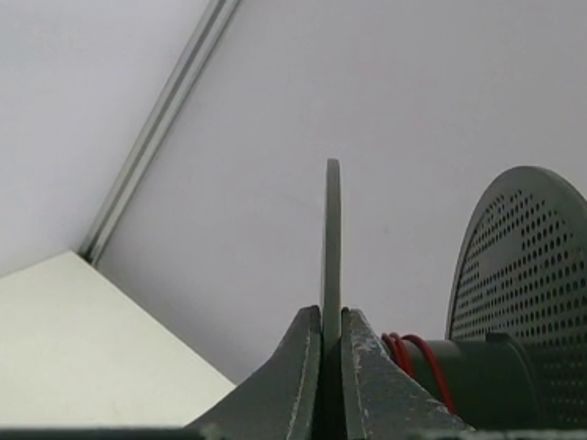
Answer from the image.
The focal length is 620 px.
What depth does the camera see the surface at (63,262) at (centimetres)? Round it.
97
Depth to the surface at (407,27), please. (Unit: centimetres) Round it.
80
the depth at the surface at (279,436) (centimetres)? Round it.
7
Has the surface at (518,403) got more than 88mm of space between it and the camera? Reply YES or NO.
YES
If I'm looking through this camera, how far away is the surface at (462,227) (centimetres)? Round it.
83
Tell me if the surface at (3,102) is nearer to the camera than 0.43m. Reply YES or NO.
NO
